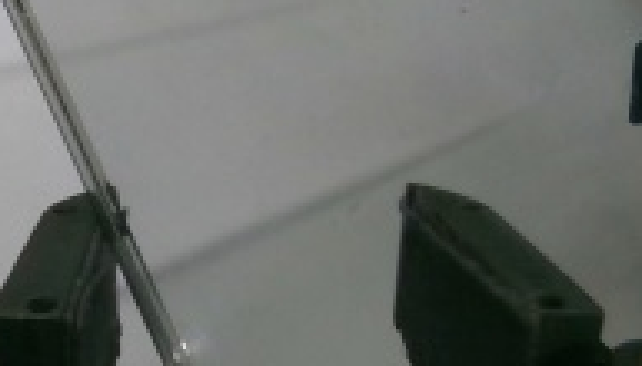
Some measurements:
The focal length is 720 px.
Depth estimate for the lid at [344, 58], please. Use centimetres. about 14.3 centimetres
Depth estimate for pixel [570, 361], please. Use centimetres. about 7.3 centimetres
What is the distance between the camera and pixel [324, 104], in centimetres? about 13.3 centimetres
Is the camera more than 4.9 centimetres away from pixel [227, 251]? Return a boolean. true
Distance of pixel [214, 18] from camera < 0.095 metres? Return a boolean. false
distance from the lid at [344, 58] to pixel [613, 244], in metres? about 0.079 metres
